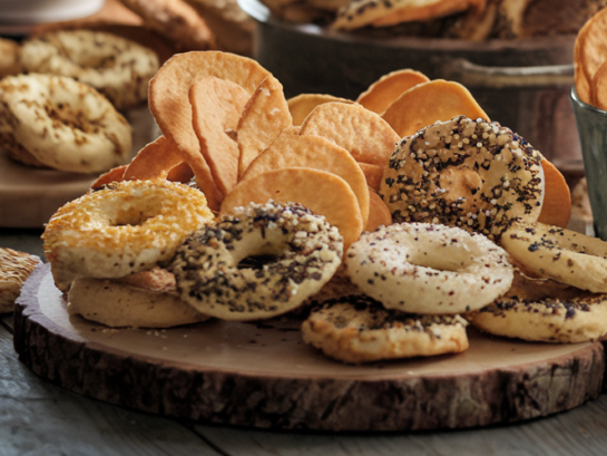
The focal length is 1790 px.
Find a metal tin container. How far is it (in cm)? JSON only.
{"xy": [475, 65], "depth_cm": 135.2}
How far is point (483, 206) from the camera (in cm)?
110.1
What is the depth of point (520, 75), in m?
1.328
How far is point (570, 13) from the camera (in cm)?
142.2
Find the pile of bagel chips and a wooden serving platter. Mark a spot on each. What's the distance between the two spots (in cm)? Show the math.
Pile of bagel chips: at (295, 137), depth ≈ 109.9 cm
Wooden serving platter: at (314, 379), depth ≈ 99.3 cm
Difference in the image plane ≈ 13.1 cm
Depth difference = 109.9 - 99.3 = 10.6 cm
Distance = sqrt(difference in the image plane^2 + depth difference^2) = sqrt(13.1^2 + 10.6^2) = 16.9 cm
